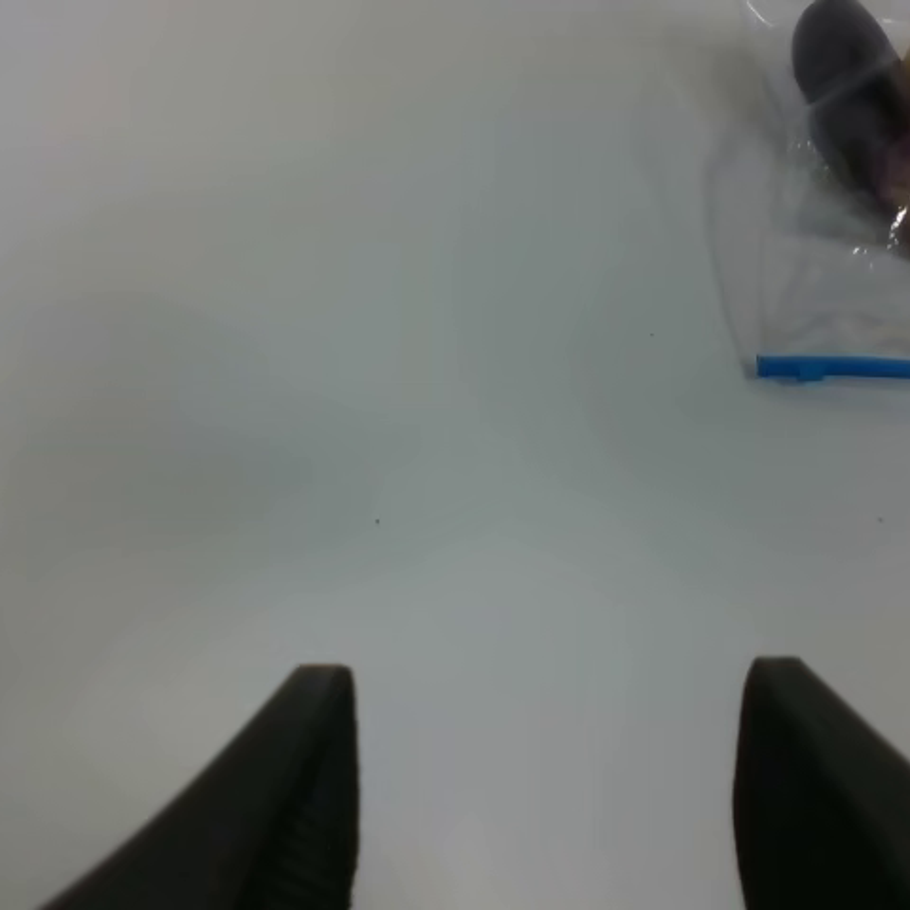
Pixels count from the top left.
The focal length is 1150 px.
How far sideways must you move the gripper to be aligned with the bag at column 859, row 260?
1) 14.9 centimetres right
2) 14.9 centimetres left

1) 14.9 centimetres right

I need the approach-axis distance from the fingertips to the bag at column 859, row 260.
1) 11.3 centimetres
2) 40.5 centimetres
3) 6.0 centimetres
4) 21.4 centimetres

2) 40.5 centimetres

